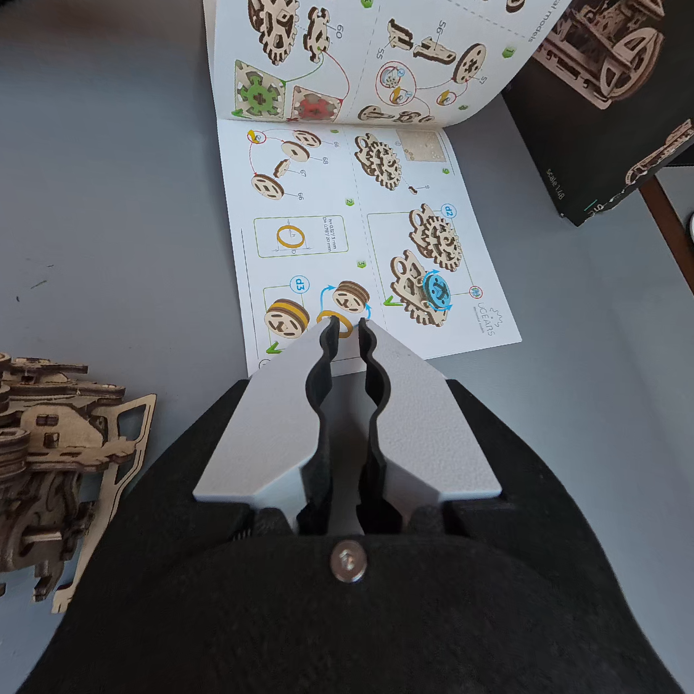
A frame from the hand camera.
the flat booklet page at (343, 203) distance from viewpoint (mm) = 177
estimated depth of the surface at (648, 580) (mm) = 136
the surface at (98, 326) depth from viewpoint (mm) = 144
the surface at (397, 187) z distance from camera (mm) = 184
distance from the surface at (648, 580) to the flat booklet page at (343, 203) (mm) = 237
